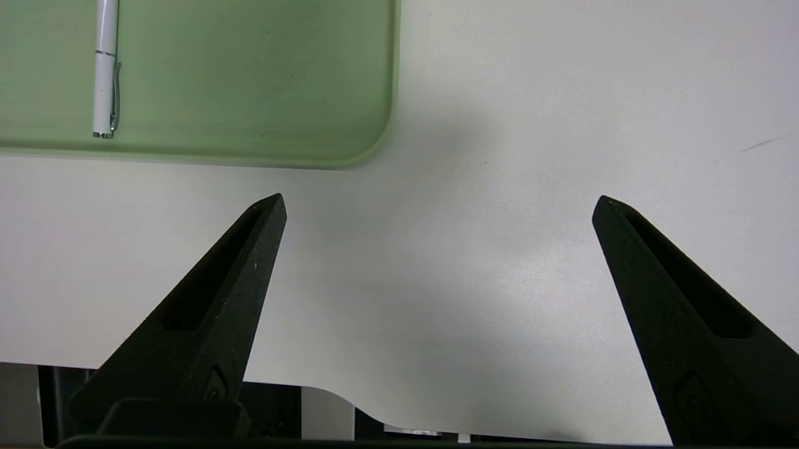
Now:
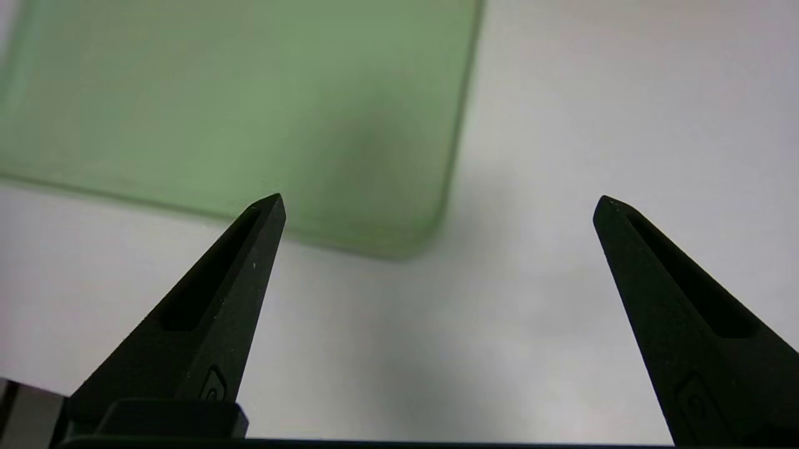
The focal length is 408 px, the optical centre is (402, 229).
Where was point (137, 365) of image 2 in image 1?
on the gripper
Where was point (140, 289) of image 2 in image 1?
[75, 246]
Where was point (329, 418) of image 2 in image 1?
[315, 341]
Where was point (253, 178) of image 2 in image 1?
[168, 97]
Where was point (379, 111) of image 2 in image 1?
out of view
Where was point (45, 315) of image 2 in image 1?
out of view
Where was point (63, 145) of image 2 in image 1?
out of view
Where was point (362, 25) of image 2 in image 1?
out of view
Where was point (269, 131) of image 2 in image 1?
[171, 33]
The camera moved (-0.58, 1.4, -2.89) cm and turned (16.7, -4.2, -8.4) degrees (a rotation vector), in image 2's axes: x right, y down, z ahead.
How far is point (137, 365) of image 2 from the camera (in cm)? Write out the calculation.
Same point in image 1: it moves with the camera, so can't triangulate
Depth by eye ≈ 7.0 cm
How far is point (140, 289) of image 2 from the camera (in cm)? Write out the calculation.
Same point in image 1: (75, 246)
Lens distortion: small
Corrected for the turn = (75, 246) rotated by (-16.7, 4.2, 8.4) degrees = (103, 319)
Parallax in x = 103 − 140 = -37 px
Pixels from centre = 103 − 402 = -299 px
Depth = (focal length × move right − pixels from centre × move ahead) ÷ parallax = (408 × (-0.58) − (-299) × (-2.89)) ÷ (-37) = (-236.64 − 864.11) ÷ (-37) = -1100.75 ÷ (-37) = 29.8 cm
